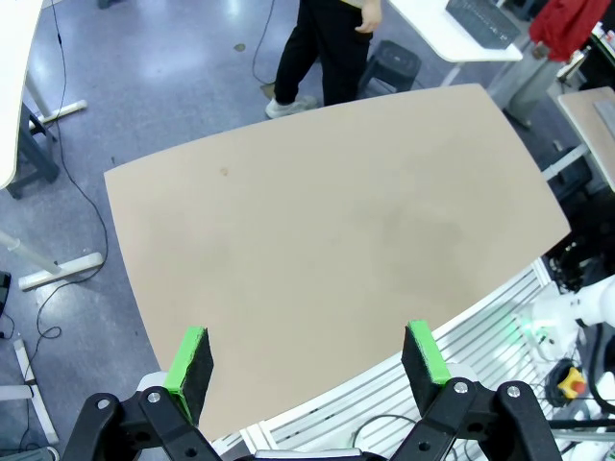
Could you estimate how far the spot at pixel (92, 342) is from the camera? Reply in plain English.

Roughly 1.32 meters from the viewpoint.

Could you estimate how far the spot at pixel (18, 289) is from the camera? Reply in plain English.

Roughly 1.30 meters from the viewpoint.

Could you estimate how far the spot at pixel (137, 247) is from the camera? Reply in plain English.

Roughly 0.64 meters from the viewpoint.

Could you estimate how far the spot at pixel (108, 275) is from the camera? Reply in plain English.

Roughly 1.44 meters from the viewpoint.

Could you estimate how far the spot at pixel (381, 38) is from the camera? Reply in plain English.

Roughly 2.44 meters from the viewpoint.

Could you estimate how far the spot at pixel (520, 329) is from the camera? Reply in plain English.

Roughly 0.90 meters from the viewpoint.

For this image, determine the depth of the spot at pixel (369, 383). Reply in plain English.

Around 0.77 meters.

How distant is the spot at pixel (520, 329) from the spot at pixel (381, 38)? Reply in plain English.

That's roughly 2.43 meters.

